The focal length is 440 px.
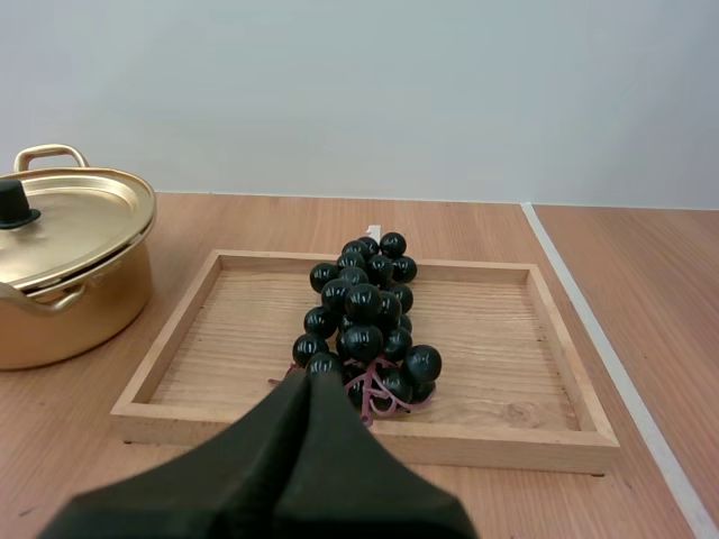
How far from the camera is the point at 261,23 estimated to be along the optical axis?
1.272ft

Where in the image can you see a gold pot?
(62, 264)

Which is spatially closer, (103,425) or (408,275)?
(103,425)

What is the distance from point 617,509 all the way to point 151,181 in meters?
0.507

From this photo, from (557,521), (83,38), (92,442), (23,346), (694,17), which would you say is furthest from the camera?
(83,38)

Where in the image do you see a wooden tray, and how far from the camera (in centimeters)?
[494, 349], 29.1 centimeters

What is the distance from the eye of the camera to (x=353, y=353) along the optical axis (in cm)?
22.9

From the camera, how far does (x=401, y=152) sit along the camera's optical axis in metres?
0.453

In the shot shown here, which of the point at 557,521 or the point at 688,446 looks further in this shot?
the point at 688,446

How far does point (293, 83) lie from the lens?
418 millimetres

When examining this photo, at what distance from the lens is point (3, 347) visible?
0.855 feet

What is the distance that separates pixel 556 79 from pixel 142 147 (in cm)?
42.4

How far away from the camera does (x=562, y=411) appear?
0.824 feet

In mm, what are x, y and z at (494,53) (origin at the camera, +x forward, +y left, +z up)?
(393, -119, 199)

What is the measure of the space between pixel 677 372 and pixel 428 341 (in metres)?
0.165

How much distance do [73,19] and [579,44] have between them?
456mm

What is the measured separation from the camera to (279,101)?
430mm

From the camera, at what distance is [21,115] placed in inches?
17.75

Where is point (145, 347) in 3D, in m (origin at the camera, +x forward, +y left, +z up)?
(0.300, 0.150, -0.052)
